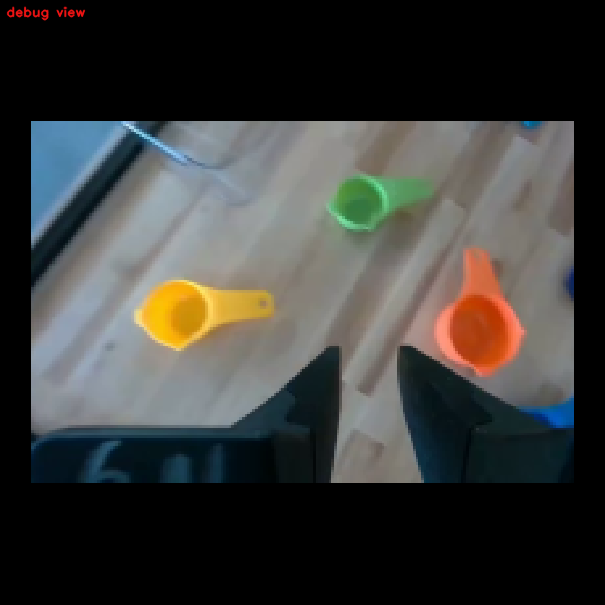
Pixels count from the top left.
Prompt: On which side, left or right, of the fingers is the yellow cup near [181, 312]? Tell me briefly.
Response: Confirmed: left.

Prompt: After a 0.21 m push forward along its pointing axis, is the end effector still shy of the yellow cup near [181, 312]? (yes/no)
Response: yes

